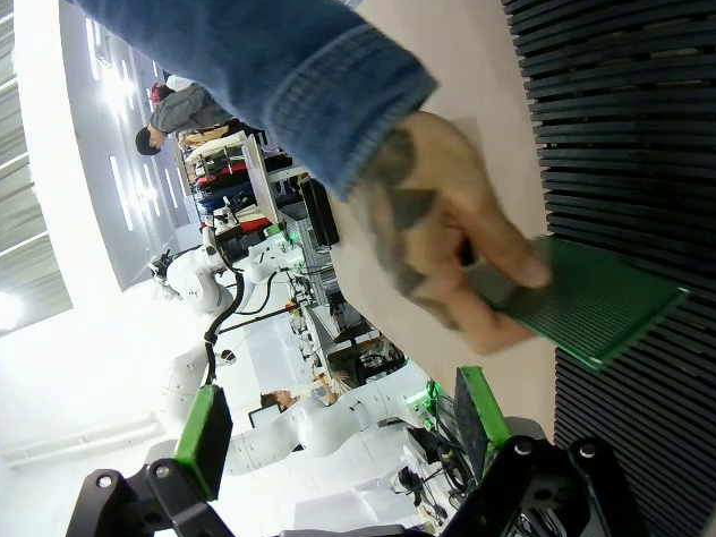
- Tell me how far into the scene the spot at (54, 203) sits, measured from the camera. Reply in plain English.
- Estimated at 3.22 meters.
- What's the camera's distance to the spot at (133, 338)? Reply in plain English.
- 3.73 meters.
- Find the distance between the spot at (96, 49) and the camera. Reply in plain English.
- The spot at (96, 49) sits about 3.87 meters away.
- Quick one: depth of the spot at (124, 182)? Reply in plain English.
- Approximately 4.55 meters.
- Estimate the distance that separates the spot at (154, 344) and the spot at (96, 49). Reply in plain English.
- That's roughly 3.72 meters.
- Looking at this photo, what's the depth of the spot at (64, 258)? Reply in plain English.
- Maybe 3.36 meters.
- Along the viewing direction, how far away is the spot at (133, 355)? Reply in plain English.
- It's 3.74 meters away.
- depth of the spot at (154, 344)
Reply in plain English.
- About 3.81 meters.
